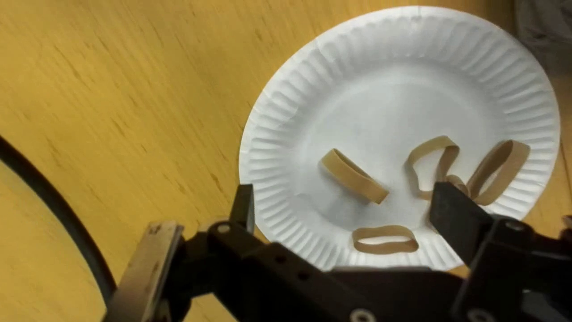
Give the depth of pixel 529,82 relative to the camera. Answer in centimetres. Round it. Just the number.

21

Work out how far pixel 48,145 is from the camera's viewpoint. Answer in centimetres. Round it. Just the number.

26

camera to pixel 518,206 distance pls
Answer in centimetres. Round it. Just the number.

25

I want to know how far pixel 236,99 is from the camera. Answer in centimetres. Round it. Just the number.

24

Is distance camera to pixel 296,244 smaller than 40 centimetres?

Yes.

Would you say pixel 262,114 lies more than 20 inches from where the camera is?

No.

